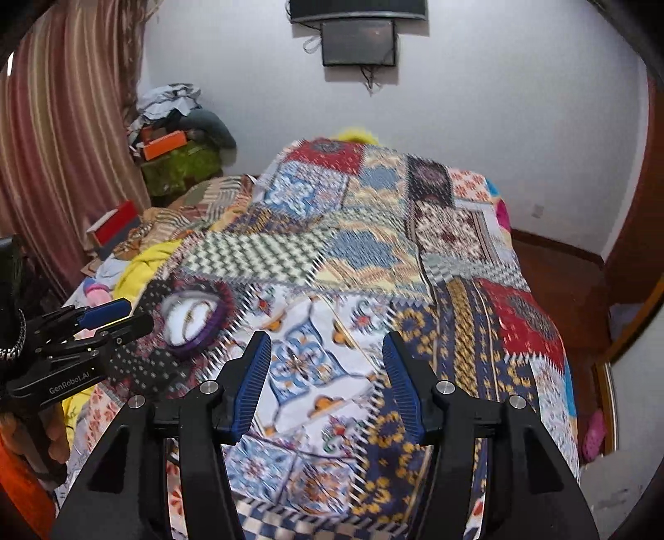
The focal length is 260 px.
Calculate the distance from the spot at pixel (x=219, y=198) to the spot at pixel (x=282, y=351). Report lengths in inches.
about 37.4 inches
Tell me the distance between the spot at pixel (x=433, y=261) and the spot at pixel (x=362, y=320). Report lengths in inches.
about 9.3 inches
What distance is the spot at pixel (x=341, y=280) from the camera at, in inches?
about 14.2 inches
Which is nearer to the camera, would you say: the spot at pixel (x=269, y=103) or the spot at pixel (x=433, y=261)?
the spot at pixel (x=433, y=261)
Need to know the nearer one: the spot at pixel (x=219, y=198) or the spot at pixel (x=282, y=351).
the spot at pixel (x=282, y=351)
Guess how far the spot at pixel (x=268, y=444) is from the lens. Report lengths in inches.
about 8.5 inches
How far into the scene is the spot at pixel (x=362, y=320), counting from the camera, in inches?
about 12.3 inches
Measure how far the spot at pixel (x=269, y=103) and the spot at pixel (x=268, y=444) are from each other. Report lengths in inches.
about 66.8 inches
